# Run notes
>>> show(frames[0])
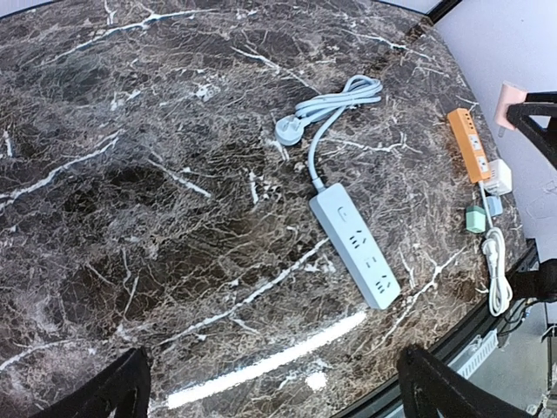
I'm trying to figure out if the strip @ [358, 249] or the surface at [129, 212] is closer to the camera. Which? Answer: The surface at [129, 212]
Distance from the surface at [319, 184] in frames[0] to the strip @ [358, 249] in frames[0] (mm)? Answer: About 95 millimetres
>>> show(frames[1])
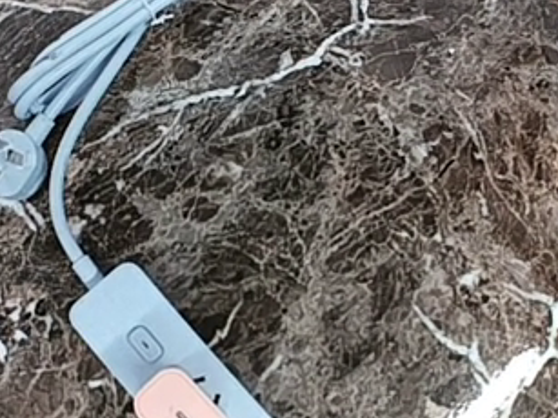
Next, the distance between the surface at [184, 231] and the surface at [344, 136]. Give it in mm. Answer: About 107 millimetres
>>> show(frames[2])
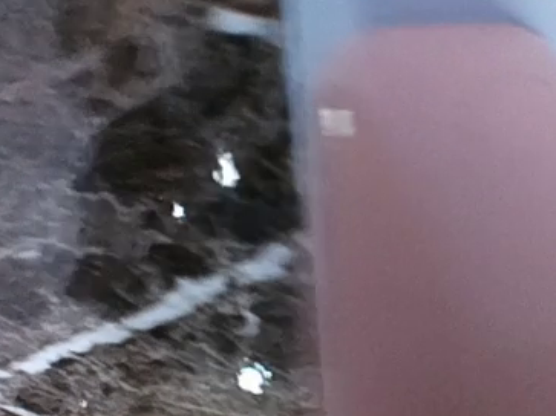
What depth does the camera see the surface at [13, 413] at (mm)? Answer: About 135 millimetres
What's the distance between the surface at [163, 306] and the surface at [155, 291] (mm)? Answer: About 5 millimetres
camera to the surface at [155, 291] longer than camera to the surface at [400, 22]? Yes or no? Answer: Yes
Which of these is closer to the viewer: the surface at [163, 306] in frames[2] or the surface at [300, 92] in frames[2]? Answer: The surface at [300, 92] in frames[2]
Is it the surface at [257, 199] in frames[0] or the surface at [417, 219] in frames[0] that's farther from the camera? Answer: The surface at [417, 219] in frames[0]
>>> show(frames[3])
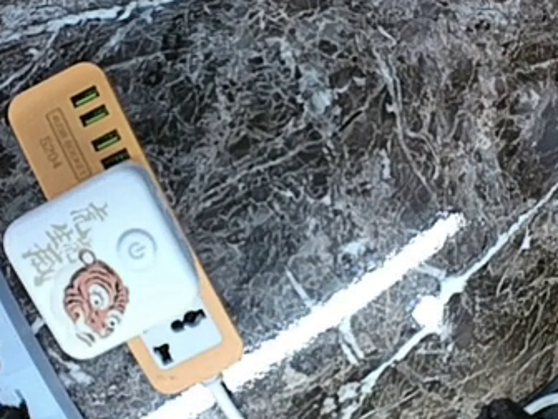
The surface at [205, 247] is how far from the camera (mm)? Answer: About 290 millimetres
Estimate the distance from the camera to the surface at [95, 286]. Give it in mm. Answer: About 190 millimetres
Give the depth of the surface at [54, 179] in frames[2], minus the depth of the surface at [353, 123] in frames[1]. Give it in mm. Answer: -276 millimetres
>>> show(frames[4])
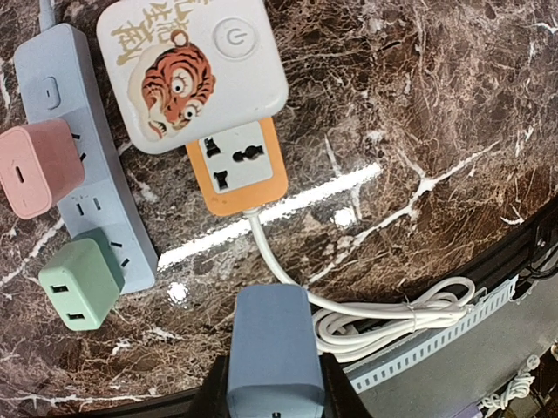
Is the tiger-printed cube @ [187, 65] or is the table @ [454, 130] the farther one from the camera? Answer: The table
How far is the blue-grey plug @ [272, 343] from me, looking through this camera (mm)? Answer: About 81 millimetres
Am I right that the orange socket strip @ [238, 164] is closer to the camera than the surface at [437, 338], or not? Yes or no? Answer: Yes
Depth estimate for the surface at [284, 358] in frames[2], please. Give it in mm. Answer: About 117 millimetres
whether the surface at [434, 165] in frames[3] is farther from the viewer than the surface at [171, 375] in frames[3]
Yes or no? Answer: Yes
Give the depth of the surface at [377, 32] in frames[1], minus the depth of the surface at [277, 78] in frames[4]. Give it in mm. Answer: 290 millimetres
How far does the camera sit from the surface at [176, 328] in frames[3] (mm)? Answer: About 261 millimetres
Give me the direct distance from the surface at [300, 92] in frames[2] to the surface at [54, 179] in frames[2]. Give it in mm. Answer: About 46 millimetres
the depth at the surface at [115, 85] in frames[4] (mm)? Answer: About 82 millimetres
